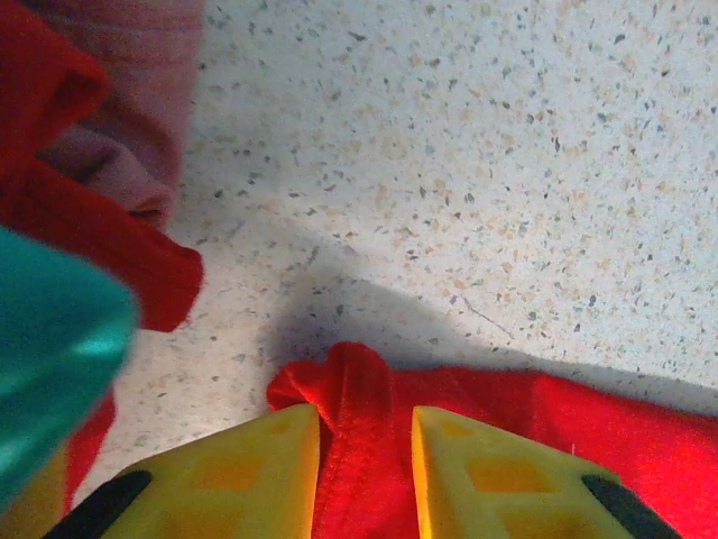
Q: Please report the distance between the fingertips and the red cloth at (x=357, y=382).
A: 2.5 cm
